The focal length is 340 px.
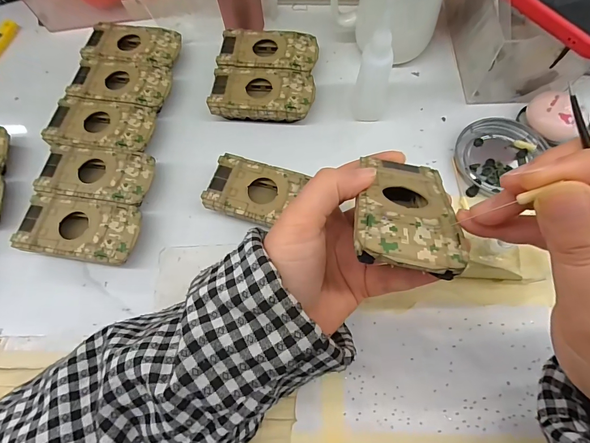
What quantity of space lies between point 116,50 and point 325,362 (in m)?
0.363

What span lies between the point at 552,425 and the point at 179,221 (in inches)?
11.21

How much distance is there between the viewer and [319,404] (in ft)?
0.772

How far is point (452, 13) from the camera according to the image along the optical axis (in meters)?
0.362

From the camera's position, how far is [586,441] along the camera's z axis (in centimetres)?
16.0

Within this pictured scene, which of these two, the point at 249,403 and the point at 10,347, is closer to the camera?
the point at 249,403

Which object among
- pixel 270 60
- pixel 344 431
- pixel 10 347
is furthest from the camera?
pixel 270 60

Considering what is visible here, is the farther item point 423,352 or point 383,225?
point 423,352

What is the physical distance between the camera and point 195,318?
6.44 inches

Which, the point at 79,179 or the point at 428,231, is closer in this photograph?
the point at 428,231

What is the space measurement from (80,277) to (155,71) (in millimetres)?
206

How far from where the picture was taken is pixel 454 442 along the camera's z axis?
0.225 metres

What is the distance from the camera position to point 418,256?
14.5cm

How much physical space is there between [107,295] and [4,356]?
0.088 meters

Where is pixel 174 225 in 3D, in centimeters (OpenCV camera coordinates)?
(-10.5, 0.4, 29.5)

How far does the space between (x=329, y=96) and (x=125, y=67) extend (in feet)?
0.671

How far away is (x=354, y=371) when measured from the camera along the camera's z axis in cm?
24.4

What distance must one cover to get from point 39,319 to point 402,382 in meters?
0.288

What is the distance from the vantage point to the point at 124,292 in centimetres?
27.6

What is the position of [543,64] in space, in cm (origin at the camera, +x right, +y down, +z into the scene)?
(21.0, -13.3, 28.7)

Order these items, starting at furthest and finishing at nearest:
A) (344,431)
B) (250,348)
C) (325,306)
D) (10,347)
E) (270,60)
(270,60)
(10,347)
(344,431)
(325,306)
(250,348)

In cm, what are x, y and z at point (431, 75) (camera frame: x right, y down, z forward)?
(13.8, -14.8, 34.3)

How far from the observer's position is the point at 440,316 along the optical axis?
0.837ft
